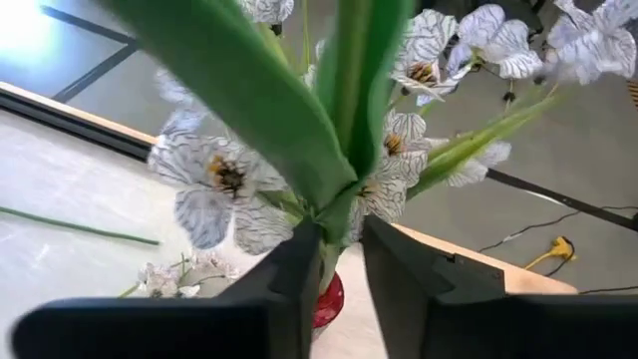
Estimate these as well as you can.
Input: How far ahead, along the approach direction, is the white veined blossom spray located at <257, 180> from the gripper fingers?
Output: 1 centimetre
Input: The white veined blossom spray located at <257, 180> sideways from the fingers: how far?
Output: left by 3 centimetres
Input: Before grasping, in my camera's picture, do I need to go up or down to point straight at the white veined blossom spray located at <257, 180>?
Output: up
